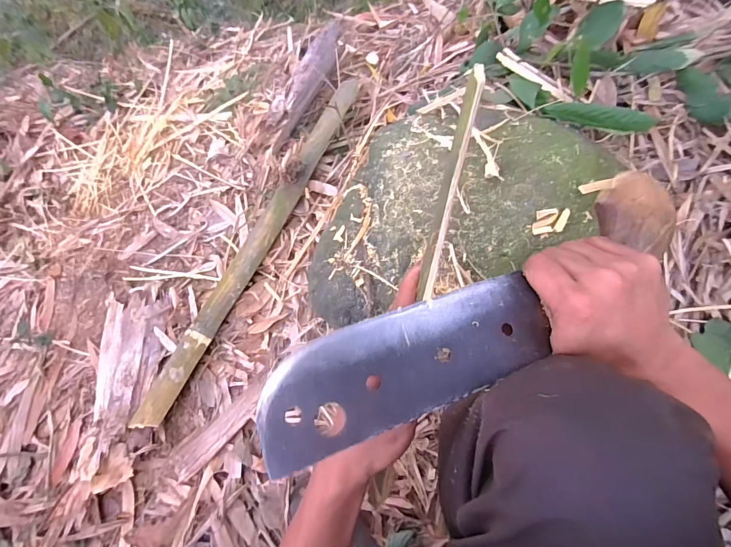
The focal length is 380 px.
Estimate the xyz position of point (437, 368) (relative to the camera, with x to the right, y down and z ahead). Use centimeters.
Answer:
(4.8, 6.4, 25.9)

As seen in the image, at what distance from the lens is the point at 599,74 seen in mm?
798

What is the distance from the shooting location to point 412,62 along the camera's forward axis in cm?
114.9

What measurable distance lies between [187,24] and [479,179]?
1.716 m

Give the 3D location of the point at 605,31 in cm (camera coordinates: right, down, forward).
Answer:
(50.3, -50.8, 81.1)

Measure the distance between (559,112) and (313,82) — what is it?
31.18 inches

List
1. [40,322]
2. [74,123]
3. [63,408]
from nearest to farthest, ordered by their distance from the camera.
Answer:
[63,408] → [40,322] → [74,123]

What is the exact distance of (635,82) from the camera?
2.587 ft

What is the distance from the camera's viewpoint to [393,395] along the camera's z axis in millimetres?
248

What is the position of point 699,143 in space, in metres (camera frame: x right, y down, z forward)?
(0.619, -0.241, 0.716)

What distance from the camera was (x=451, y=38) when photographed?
43.91 inches

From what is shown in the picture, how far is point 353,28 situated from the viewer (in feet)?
4.975

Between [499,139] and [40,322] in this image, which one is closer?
[499,139]

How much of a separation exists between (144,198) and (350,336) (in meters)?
1.201

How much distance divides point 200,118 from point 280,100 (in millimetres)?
310

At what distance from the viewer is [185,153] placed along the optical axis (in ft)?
4.055

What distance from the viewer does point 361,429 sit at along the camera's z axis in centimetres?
23.9

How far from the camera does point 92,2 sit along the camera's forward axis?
67.35 inches

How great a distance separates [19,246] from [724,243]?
5.655 ft

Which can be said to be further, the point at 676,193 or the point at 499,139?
the point at 676,193

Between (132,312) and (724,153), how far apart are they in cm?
131.0

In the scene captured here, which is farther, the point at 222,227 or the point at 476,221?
the point at 222,227

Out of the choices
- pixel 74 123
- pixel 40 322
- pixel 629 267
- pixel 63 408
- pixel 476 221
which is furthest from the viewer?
pixel 74 123
